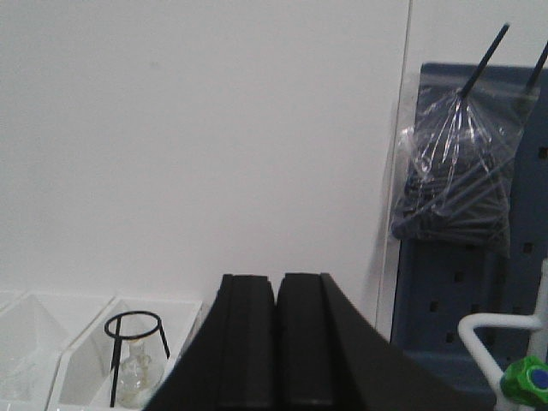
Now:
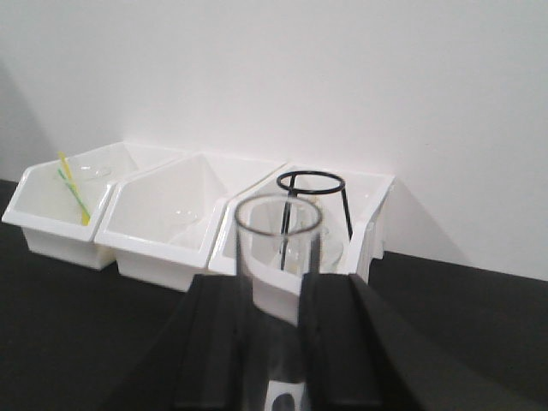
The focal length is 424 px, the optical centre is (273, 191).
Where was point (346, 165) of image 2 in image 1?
[163, 293]
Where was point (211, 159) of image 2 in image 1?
[42, 298]
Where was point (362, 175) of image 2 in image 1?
[178, 302]
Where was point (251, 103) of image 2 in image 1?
[80, 249]
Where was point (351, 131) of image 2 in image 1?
[167, 269]
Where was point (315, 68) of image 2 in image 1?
[135, 224]
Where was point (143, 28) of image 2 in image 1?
out of view
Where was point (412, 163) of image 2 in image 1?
[213, 290]
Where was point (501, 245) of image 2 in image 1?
hidden
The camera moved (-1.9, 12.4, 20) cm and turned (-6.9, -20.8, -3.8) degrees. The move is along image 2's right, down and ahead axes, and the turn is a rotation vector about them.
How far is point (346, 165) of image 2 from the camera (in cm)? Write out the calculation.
In image 1: (163, 293)
Lens distortion: small
With the camera's turn undone = (163, 293) rotated by (6.9, 20.8, 3.8) degrees = (316, 236)
Shift in y = 236 − 165 = 71 px
Pixels from centre = 236 − 191 = 45 px
Depth = (focal length × move down − pixels from centre × move ahead) / shift = (424 × 12.4 − 45 × 20) / 71 = (5257.6 − 900) / 71 = 4357.6 / 71 = 61.4 cm
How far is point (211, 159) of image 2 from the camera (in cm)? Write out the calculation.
In image 1: (42, 298)
Lens distortion: small
With the camera's turn undone = (42, 298) rotated by (6.9, 20.8, 3.8) degrees = (214, 227)
Shift in y = 227 − 159 = 68 px
Pixels from centre = 227 − 191 = 36 px
Depth = (focal length × move down − pixels from centre × move ahead) / shift = (424 × 12.4 − 36 × 20) / 68 = (5257.6 − 720) / 68 = 4537.6 / 68 = 66.7 cm
